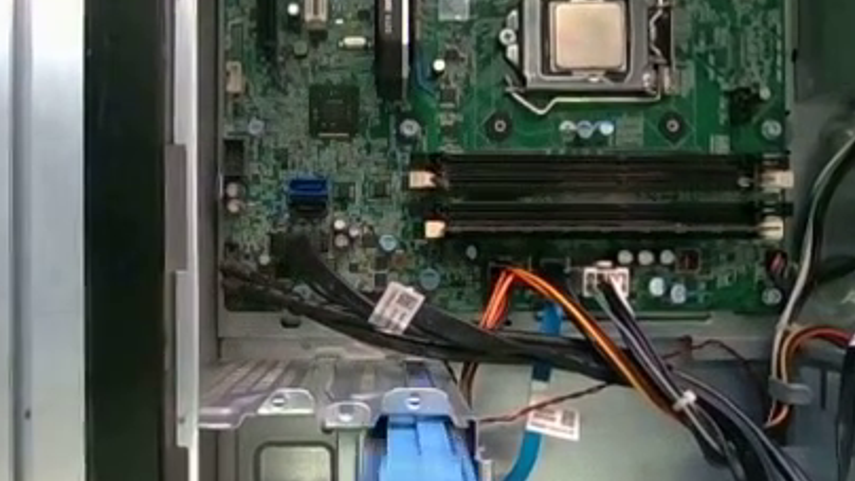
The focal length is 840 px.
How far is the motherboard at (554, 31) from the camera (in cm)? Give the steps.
Real size ≈ 24.3 cm
Endpoints: (225, 31), (786, 31)
Apparent size = 786 - 225 = 561 px
Distance from the camera = focal length · real size / apparent size = 840 · 24.3 / 561 = 36.4 cm
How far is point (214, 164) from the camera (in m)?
0.36
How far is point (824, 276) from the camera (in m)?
0.37
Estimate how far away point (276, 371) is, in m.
0.32
